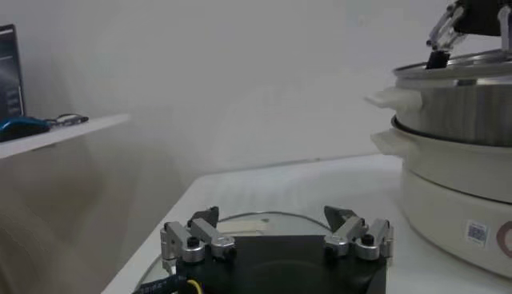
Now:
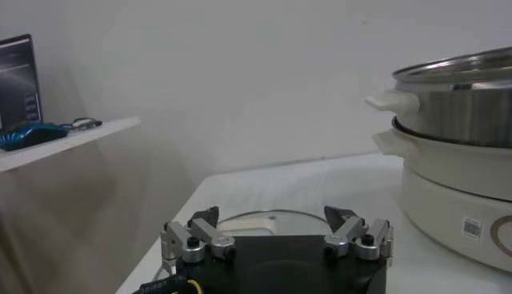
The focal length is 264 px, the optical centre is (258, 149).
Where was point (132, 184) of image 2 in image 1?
[121, 183]
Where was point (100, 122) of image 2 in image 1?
[86, 118]
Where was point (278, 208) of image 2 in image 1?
[271, 209]
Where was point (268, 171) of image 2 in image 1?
[262, 172]
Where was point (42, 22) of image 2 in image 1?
[28, 13]
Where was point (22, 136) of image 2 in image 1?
[1, 128]
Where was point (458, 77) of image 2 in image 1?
[462, 71]
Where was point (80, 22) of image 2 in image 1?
[68, 14]
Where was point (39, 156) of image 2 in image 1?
[17, 151]
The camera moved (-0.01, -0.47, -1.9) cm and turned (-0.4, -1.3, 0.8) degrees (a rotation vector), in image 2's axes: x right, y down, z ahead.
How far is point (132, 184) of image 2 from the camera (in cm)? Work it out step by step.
Same point in image 1: (121, 183)
Lens distortion: small
Without the rotation = (121, 183) rotated by (0.4, 1.3, -0.8) degrees = (129, 183)
Shift in x = 129 - 132 = -3 px, too small to triangulate
Depth ≈ 81.3 cm
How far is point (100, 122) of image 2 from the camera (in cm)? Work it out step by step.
Same point in image 1: (86, 118)
Lens distortion: small
Without the rotation = (86, 118) rotated by (0.4, 1.3, -0.8) degrees = (94, 119)
Shift in x = 94 - 100 = -6 px, too small to triangulate
Depth ≈ 60.8 cm
